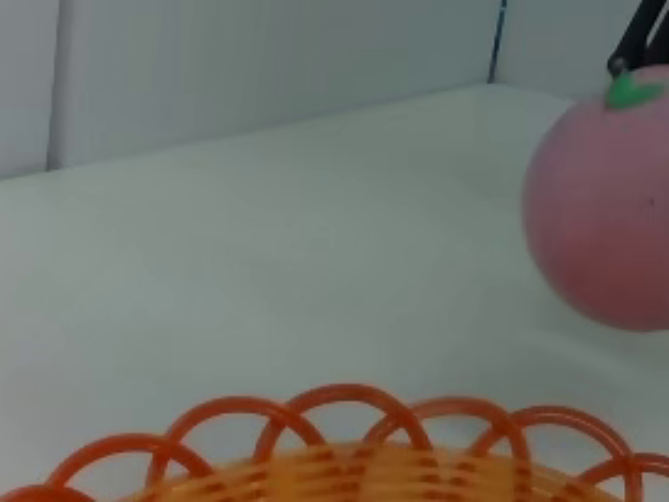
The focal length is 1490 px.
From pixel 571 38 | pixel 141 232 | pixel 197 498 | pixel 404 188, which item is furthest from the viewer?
pixel 571 38

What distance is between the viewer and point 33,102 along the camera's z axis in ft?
2.007

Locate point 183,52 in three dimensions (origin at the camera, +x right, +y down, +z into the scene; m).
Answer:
(-0.069, -0.090, 0.678)

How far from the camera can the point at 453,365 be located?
48.7 cm

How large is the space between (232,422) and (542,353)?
12.8cm

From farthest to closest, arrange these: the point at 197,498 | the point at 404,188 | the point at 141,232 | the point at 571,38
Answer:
the point at 571,38 > the point at 404,188 > the point at 141,232 > the point at 197,498

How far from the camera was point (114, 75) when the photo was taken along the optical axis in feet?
2.121

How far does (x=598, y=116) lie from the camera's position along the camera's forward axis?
15.81 inches

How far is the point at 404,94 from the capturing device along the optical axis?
2.779 ft

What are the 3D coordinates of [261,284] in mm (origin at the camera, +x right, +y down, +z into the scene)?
(-26, 12, 534)

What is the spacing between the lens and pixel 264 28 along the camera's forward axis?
0.720m

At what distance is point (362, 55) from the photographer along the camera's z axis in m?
0.799

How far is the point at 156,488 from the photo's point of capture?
318mm

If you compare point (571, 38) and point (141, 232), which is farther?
point (571, 38)

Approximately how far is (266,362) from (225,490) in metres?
0.140

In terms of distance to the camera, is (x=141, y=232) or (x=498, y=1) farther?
(x=498, y=1)

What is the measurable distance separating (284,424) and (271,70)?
410mm

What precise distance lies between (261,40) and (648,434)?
337 millimetres

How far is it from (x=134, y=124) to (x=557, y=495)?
14.24 inches

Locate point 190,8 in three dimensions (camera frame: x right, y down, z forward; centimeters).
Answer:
(-6.5, -10.9, 67.2)

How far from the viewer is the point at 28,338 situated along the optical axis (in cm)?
46.3

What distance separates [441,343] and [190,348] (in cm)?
8.6

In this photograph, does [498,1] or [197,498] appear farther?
[498,1]
